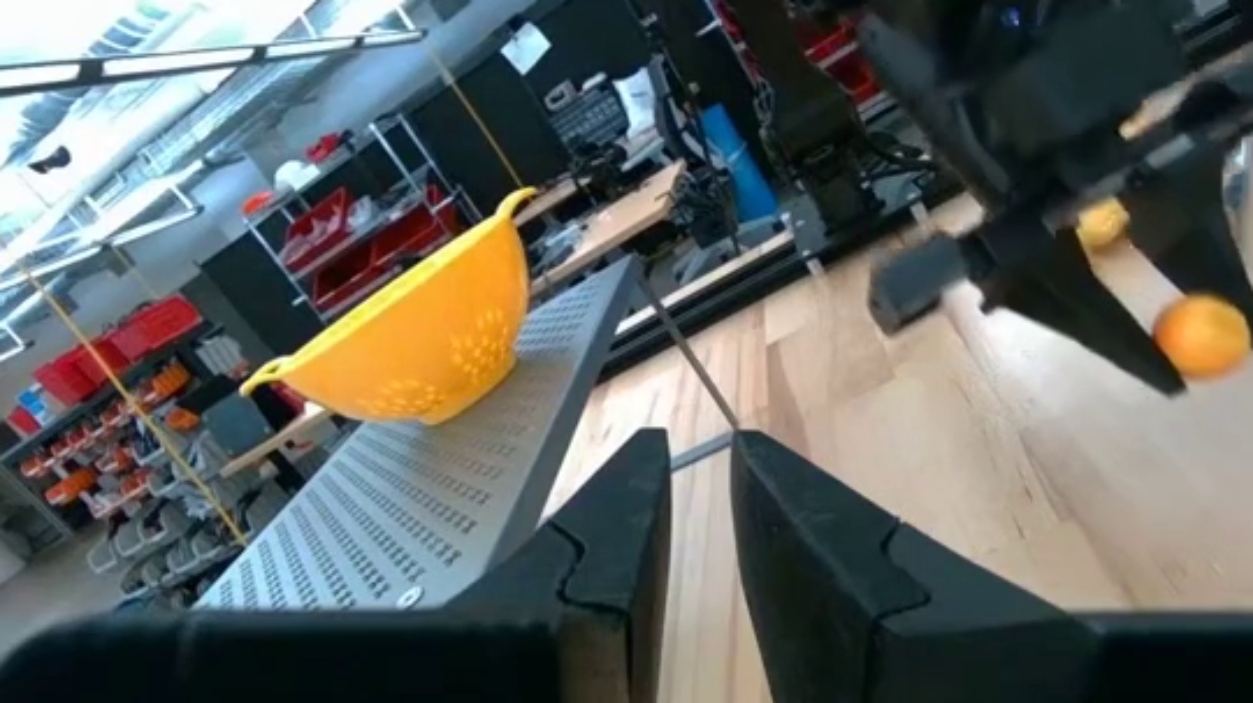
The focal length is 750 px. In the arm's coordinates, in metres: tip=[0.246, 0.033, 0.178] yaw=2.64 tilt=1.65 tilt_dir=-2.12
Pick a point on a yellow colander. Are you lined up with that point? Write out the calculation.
Yellow colander: at (414, 353)
Going straight down, the gripper lands: below the image
Error right in the image ≈ -0.127 m
Error up in the image ≈ 0.245 m
Image right, in the arm's axes = (cos(yaw), sin(yaw)) = (cos(2.64), sin(2.64)) = (-0.877, 0.481)
Image up, in the arm's axes = (-sin(yaw), cos(yaw)) = (-0.481, -0.877)
Move = error right × image right + error up × image up = -0.127 × (-0.877, 0.481) + 0.245 × (-0.481, -0.877) = (-0.006, -0.276) m
Goal = tip + move = (0.246, 0.033) + (-0.006, -0.276) = (0.240, -0.243) m
Distance to move = √((-0.006)² + (-0.276)²) = 0.276 m
Lined up (within 0.02 m)? 0.276 ≥ 0.02, so no
